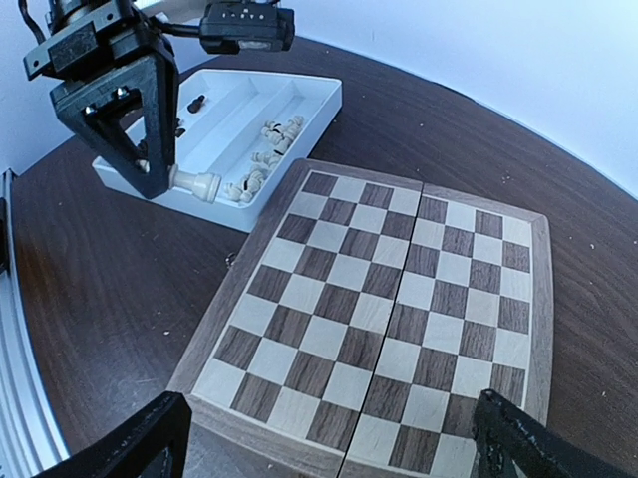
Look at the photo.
Query: The spot at pixel column 521, row 175 is how far from the camera in centimetres? Format: JSON
Result: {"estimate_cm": 38.1}
Query: The spot at pixel column 450, row 78 is how far from the camera in centimetres? Format: JSON
Result: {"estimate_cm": 52.6}
Query: The spot at pixel column 115, row 363 is how far from the camera in centimetres? Format: JSON
Result: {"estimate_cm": 25.9}
Query: The spot at pixel column 546, row 294 is how far from the camera in centimetres? Format: JSON
Result: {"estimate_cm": 25.5}
Query: The spot at pixel column 568, row 437 is how far from the camera in centimetres? Format: JSON
Result: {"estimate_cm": 19.6}
Query: The spot at pixel column 424, row 246 is how far from the camera in centimetres? Format: JSON
Result: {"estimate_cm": 29.3}
